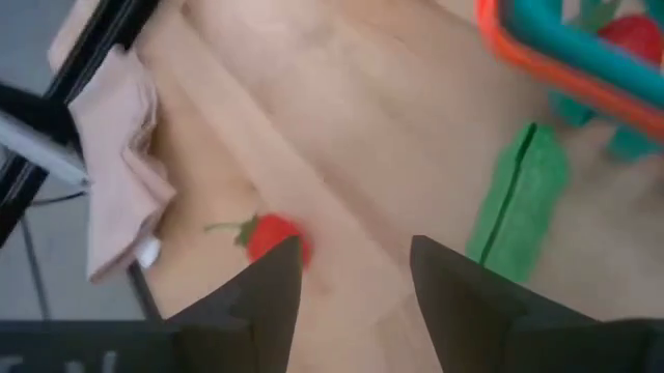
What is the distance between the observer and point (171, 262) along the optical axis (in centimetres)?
30.8

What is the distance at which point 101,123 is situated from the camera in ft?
1.23

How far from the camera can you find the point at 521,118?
189 millimetres

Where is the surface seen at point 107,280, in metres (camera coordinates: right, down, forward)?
(-0.211, 0.087, 0.317)

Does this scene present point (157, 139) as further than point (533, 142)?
Yes

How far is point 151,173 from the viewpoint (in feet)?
0.95

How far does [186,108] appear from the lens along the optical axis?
13.16 inches

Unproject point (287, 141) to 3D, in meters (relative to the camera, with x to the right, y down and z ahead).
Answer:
(-0.033, -0.037, 0.267)

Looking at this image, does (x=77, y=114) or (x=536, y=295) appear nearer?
(x=536, y=295)

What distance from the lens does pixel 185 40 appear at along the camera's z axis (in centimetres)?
35.3

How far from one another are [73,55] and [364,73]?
40.2cm

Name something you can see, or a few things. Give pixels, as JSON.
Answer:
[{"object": "strawberry", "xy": [272, 237]}]

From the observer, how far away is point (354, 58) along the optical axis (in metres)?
0.25

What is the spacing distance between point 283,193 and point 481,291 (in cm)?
20.5

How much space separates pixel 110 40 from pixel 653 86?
1.588 feet

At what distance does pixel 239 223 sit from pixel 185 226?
0.215 feet

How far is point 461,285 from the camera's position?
74mm

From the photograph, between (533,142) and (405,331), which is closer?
(533,142)
